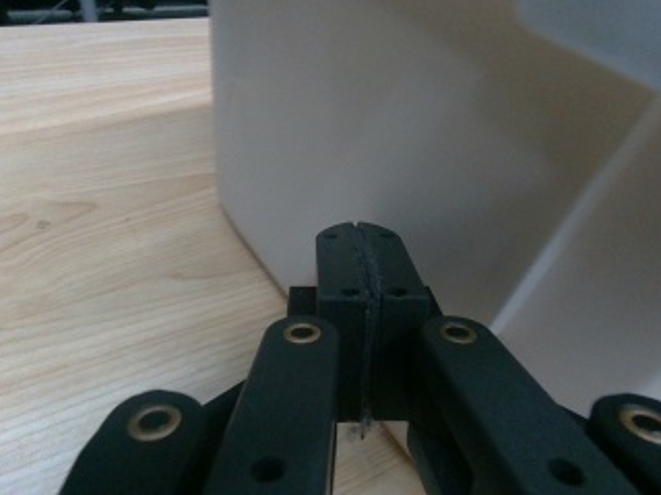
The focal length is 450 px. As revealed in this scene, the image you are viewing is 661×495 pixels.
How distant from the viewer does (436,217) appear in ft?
0.292

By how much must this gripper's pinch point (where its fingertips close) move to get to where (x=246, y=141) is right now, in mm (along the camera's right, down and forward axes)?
(-32, -42, 29)

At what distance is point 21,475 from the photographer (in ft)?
0.369

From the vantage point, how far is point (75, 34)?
11.60 inches

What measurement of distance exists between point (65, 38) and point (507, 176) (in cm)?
32.1

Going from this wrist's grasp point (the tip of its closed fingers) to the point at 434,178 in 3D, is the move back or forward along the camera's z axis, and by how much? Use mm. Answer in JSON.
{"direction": "back", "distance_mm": 28}

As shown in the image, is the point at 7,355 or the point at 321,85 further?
the point at 7,355

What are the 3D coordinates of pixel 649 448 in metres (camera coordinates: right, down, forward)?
(0.039, 0.024, 0.056)

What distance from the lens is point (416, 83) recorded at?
0.262 ft

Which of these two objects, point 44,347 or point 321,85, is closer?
point 321,85

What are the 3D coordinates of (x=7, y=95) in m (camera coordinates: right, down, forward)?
(-0.173, -0.082, 0.232)

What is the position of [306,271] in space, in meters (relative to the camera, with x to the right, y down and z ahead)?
(-0.008, 0.008, 0.146)

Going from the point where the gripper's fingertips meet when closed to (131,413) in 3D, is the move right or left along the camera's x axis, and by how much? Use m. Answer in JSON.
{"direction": "left", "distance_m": 0.031}

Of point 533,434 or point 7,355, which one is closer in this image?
point 533,434

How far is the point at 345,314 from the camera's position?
3.10 inches

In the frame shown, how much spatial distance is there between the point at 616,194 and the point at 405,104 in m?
0.037

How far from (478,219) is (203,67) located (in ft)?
0.851

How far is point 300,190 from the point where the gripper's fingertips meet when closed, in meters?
0.029

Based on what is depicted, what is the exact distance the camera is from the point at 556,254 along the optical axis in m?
0.076

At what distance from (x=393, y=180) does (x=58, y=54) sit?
0.278 meters

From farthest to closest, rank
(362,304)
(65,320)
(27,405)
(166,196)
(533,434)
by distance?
(166,196), (65,320), (27,405), (362,304), (533,434)

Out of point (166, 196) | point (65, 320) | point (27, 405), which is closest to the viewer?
point (27, 405)

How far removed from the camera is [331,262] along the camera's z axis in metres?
0.089

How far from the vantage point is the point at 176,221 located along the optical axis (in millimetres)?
186

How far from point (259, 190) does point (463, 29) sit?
3.67 inches

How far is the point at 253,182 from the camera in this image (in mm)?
153

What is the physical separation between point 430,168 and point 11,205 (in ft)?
0.579
